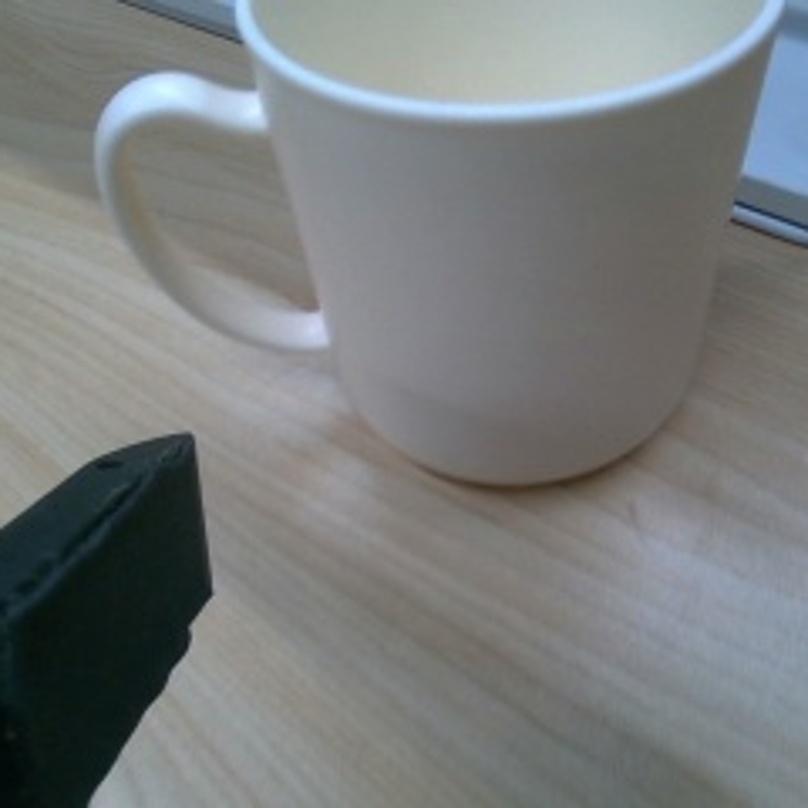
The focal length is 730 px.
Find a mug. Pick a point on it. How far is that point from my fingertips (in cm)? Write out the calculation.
Where the fingertips would meet: pixel (534, 459), depth: about 11.2 cm
Mug: pixel (506, 254), depth: about 10.7 cm
Forward = object depth - fingertip depth = 10.7 - 11.2 = -0.5 cm
Right of the fingertips: about -0.4 cm
Down from the fingertips: about -3.0 cm
Distance = sqrt(forward^2 + right^2 + down^2) = sqrt((-0.5)^2 + (-0.4)^2 + (-3.0)^2) = 3.1 cm
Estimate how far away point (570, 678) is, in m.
0.135
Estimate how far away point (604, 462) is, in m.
0.155
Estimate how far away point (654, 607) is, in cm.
14.2
